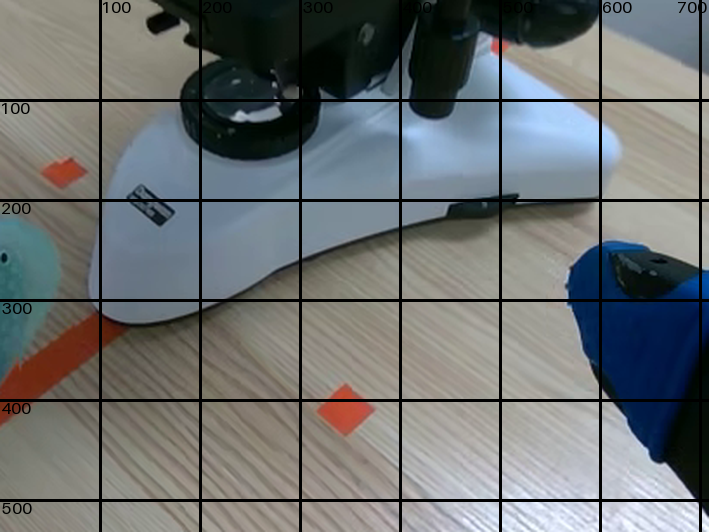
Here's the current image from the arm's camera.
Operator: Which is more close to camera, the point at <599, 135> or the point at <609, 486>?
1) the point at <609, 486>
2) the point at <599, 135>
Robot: 1)
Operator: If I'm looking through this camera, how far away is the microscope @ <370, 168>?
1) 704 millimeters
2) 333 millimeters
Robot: 2)
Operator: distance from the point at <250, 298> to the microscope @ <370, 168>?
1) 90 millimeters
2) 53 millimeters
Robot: 1)
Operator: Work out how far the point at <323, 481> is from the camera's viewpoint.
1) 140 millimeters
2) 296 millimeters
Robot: 2)
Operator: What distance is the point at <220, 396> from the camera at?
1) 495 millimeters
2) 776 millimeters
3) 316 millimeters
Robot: 3)
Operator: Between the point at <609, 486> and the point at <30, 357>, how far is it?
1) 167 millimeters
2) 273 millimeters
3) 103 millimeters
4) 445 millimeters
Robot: 2)
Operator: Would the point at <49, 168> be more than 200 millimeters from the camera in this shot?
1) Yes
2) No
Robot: 1)
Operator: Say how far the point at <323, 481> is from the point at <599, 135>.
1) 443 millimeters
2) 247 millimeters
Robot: 2)
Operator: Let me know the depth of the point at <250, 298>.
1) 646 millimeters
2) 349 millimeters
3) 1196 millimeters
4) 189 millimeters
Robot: 2)
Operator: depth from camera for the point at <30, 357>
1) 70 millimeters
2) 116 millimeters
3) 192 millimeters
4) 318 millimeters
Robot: 4)
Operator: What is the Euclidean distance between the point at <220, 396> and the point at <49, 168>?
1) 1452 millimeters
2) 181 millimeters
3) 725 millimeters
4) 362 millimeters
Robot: 2)
